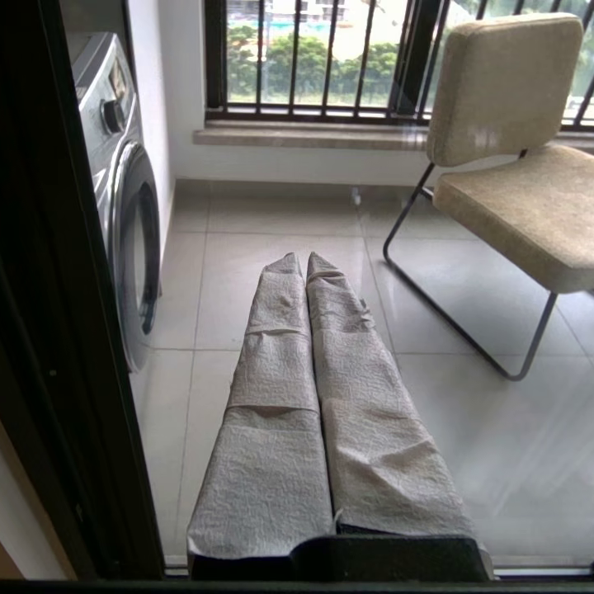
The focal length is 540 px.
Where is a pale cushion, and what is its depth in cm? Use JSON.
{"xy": [511, 54], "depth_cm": 146.6}
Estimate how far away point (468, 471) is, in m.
1.305
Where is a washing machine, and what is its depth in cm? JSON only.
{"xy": [108, 100], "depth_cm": 93.6}
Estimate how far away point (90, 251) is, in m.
0.468
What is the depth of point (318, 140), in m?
1.959
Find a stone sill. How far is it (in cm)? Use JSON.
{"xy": [360, 137], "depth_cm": 197.8}
